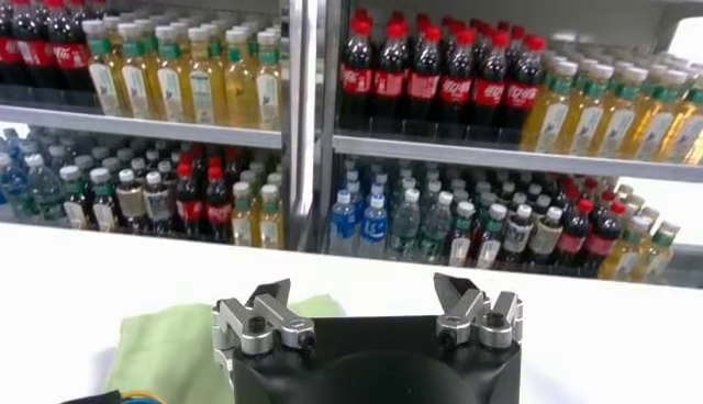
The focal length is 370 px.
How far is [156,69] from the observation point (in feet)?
2.58

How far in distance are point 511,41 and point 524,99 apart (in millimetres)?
135

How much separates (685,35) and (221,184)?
1.31 m

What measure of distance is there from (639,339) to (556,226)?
67.0 cm

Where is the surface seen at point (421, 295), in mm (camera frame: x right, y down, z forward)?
(52, 71, 288)

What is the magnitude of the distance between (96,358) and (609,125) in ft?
3.08

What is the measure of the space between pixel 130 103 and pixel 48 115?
0.18 meters

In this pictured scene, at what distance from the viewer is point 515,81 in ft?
2.47

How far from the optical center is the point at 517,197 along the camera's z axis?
93.4 centimetres

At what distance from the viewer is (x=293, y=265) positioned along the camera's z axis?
0.999 feet

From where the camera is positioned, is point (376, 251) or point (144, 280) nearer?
point (144, 280)

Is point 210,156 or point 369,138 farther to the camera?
point 210,156

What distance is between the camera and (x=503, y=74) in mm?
748

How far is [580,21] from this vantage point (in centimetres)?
99.0

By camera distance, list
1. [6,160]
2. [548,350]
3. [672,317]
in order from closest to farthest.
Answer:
[548,350] < [672,317] < [6,160]

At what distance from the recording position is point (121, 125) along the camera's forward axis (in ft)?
2.65

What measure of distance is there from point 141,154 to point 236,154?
0.947 feet

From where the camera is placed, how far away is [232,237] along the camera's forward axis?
3.152ft

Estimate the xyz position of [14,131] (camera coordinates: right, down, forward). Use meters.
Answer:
(-1.003, -0.221, 1.063)

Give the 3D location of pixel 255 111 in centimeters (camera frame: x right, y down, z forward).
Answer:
(-22.4, -21.2, 81.3)

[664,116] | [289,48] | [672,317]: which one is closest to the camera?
[672,317]

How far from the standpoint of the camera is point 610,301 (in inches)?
11.91

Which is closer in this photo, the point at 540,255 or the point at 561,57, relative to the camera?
the point at 561,57
